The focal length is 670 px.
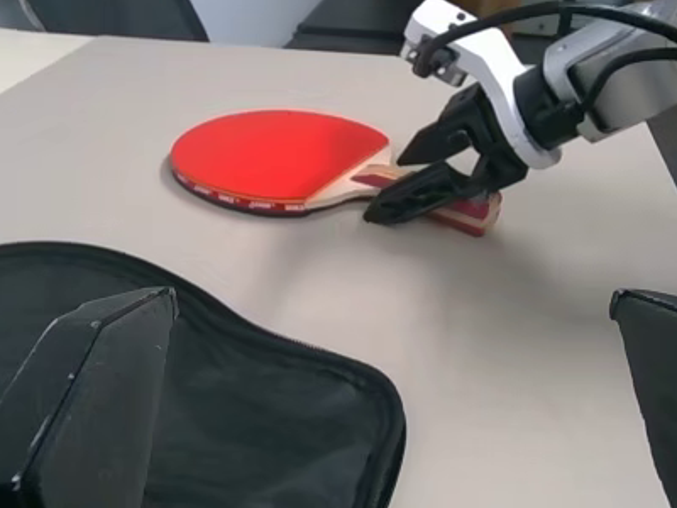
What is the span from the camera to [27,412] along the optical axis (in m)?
0.06

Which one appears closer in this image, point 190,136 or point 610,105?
point 610,105

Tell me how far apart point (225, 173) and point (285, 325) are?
0.16m

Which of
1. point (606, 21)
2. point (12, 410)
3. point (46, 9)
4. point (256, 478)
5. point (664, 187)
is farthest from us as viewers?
point (46, 9)

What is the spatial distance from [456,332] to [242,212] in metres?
0.17

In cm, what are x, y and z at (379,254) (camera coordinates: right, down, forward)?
(2.5, 0.1, 40.8)

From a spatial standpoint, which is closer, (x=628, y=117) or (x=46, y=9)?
(x=628, y=117)

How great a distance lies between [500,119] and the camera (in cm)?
37.2

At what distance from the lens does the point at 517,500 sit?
26.4 centimetres

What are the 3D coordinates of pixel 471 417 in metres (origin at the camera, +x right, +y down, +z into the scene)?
(0.059, 0.073, 0.300)

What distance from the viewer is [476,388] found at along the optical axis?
0.32 meters

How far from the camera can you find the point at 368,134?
20.68 inches

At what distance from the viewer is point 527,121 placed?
1.205 feet

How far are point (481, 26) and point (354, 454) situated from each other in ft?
0.76

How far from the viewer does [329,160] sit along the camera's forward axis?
0.49 m

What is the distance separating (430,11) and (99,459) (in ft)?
1.16

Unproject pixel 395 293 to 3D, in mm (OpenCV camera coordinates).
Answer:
(32, 23, 377)

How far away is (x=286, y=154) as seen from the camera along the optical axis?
498 mm

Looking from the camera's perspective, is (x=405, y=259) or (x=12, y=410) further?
(x=405, y=259)

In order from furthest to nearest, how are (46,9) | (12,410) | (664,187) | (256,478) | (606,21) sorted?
(46,9) → (664,187) → (606,21) → (256,478) → (12,410)

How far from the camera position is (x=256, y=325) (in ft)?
1.12

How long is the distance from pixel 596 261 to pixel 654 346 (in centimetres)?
33.2

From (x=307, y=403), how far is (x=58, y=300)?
0.14 metres
